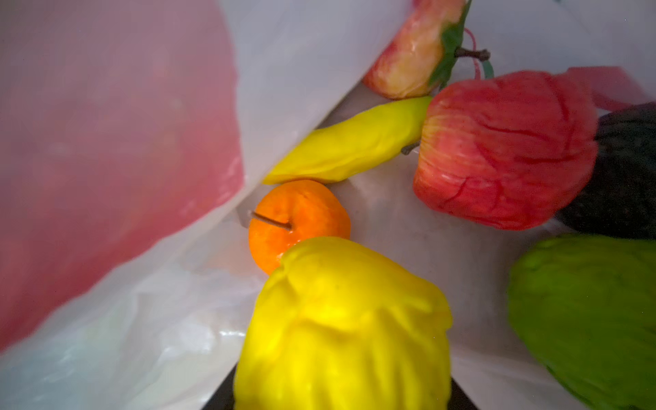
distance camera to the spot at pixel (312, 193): 0.127 m
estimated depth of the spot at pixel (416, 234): 0.153 m
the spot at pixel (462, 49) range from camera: 0.122 m
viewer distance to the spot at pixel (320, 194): 0.129 m
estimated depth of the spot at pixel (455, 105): 0.098 m
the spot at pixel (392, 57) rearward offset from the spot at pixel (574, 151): 0.035 m
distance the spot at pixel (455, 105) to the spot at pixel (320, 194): 0.074 m
